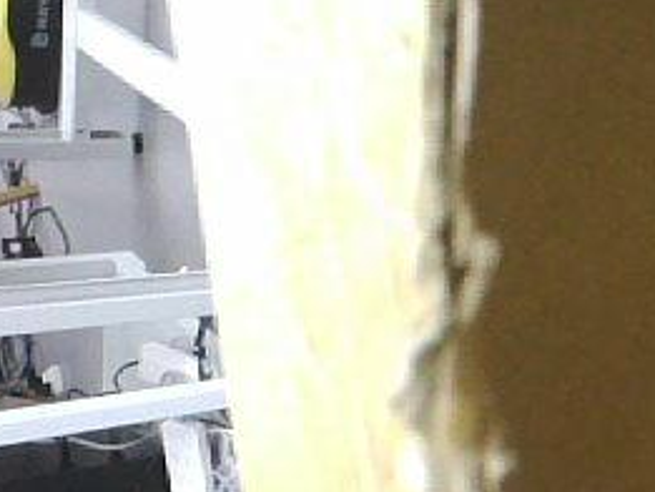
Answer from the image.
Looking at the spot at pixel (8, 490) and the spot at pixel (48, 74), the one further back is the spot at pixel (48, 74).
Looking through the camera, the spot at pixel (84, 287) is about 7.6 feet away.
The distance from the camera to the spot at pixel (38, 433) is 7.3 feet.
Straight-line distance, the spot at pixel (58, 470) to the spot at pixel (84, 287): 1.3 feet.
In this image, the depth of the spot at pixel (86, 41) is roughly 10.1 feet.
From the viewpoint of this photo, the spot at pixel (58, 470) is 8.1 feet away.
